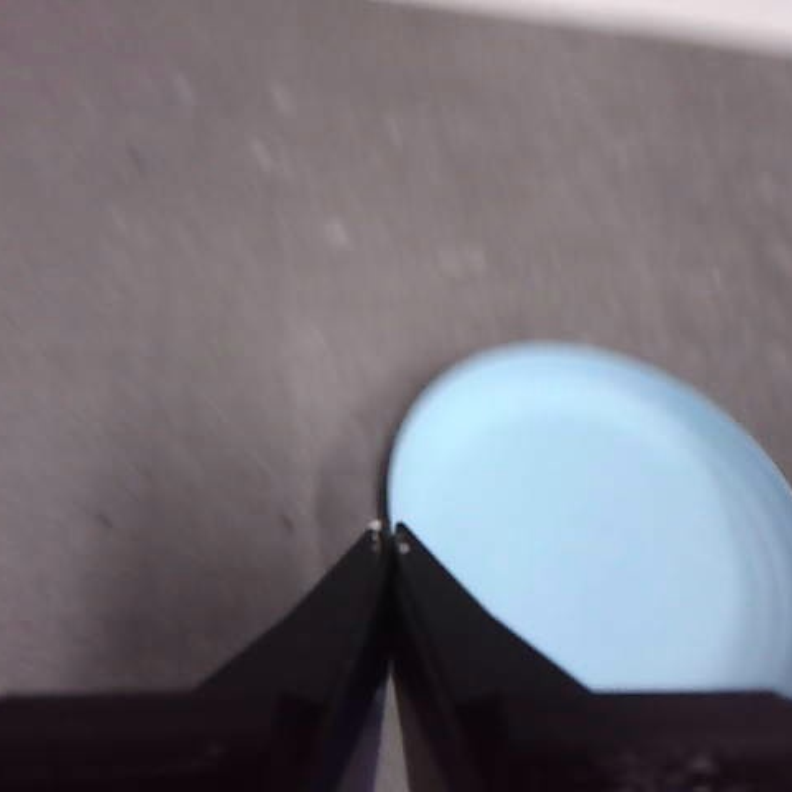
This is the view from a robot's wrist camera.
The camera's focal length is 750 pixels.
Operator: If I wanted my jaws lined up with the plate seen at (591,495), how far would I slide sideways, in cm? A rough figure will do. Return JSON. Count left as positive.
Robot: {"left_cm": -10}
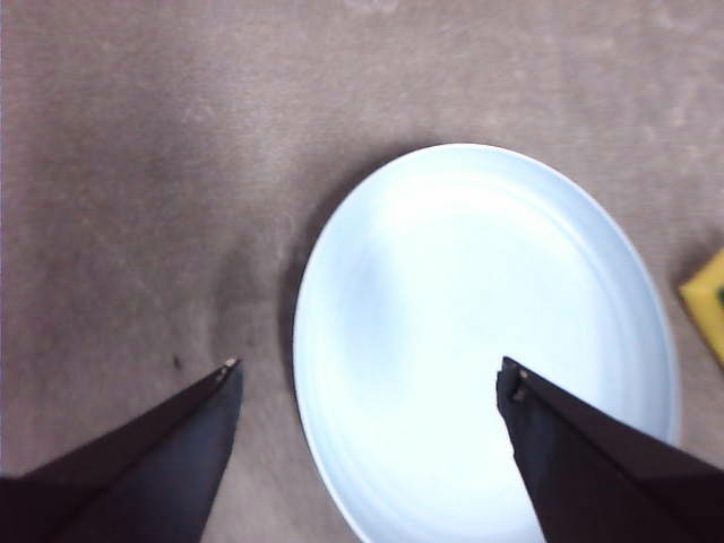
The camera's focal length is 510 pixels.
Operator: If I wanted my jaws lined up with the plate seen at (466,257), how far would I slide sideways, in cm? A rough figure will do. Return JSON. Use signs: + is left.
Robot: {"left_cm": -5}
